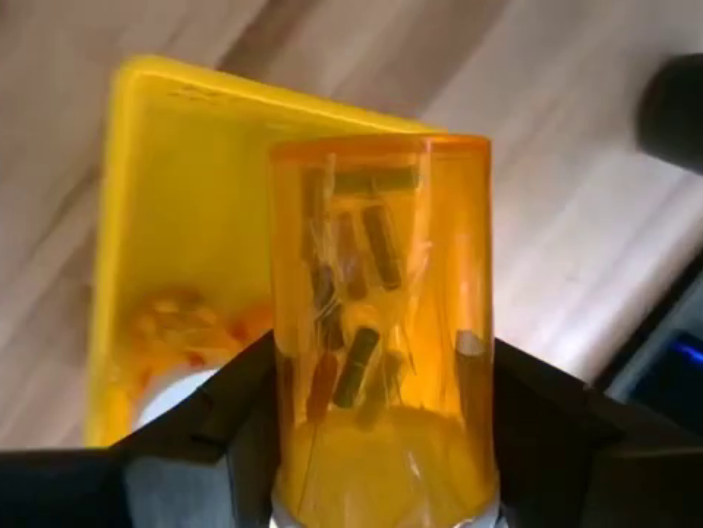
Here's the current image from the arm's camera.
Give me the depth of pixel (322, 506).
74 mm
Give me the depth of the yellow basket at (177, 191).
186 mm
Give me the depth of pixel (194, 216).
193 mm
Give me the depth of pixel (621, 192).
337 mm
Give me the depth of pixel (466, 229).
72 mm
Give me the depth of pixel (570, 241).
330 mm
